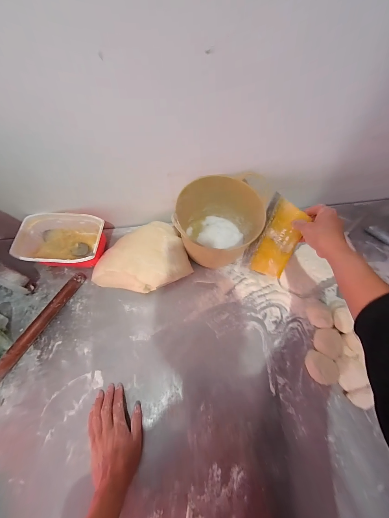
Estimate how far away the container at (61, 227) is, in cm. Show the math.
Endpoints: (15, 237), (105, 241)
True size: about 24.0 cm
Size in the image = sqrt((105 - 15)^2 + (241 - 237)^2) = 90 px
Focal length: about 200 px
Depth = focal length * true size / size in the image = 200 * 24.0 / 90 = 53.3 cm
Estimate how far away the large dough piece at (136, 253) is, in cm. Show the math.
Endpoints: (92, 281), (182, 242)
True size: about 25.4 cm
Size in the image = sqrt((182 - 92)^2 + (281 - 242)^2) = 98 px
Depth = focal length * true size / size in the image = 200 * 25.4 / 98 = 51.8 cm
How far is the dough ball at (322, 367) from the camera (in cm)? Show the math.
Endpoints: (321, 353), (321, 384)
True size: about 7.1 cm
Size in the image = 384 - 353 = 31 px
Depth = focal length * true size / size in the image = 200 * 7.1 / 31 = 45.8 cm
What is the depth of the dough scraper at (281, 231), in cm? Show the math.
Endpoints: (291, 202), (256, 272)
True size: about 18.8 cm
Size in the image = sqrt((291 - 256)^2 + (272 - 202)^2) = 78 px
Depth = focal length * true size / size in the image = 200 * 18.8 / 78 = 48.2 cm
